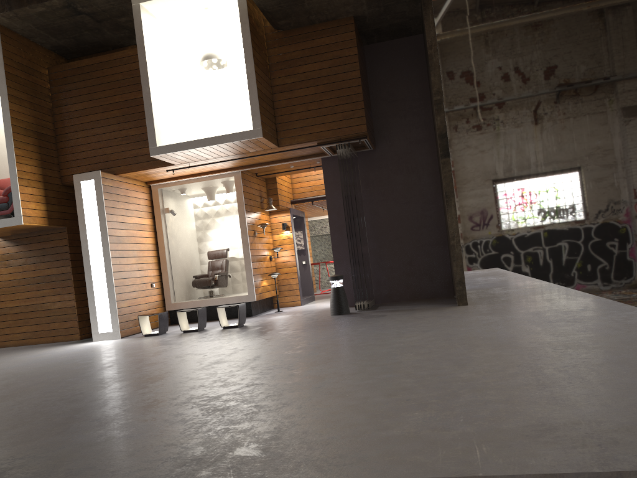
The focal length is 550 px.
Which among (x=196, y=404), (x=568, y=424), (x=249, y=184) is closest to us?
(x=568, y=424)

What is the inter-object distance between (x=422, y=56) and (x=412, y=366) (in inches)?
312

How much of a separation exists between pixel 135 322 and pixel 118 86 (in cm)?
450

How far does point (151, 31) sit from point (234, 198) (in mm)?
4390

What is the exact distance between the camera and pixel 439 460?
240cm

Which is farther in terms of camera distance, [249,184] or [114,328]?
[249,184]

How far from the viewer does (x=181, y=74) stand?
10.6 metres

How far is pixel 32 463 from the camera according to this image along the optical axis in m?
3.06

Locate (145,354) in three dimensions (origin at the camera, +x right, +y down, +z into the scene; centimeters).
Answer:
(-230, 117, 732)

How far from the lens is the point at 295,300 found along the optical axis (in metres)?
12.9

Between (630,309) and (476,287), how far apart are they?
19.4 ft

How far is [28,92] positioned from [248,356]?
292 inches

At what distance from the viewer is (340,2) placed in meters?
8.92

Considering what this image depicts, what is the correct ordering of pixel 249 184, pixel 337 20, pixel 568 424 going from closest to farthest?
1. pixel 568 424
2. pixel 337 20
3. pixel 249 184

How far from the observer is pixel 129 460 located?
290 centimetres

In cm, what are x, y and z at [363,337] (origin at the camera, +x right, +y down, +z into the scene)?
(53, 83, 644)

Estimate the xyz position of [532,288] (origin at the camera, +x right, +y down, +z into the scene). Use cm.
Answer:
(397, 41, 1021)

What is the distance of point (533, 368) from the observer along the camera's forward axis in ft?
12.8

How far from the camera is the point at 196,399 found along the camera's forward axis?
4.18 metres

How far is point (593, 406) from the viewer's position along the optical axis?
9.43ft

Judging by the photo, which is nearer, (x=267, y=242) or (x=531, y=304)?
(x=531, y=304)

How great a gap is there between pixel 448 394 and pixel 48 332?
31.7 ft

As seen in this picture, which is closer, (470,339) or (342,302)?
(470,339)
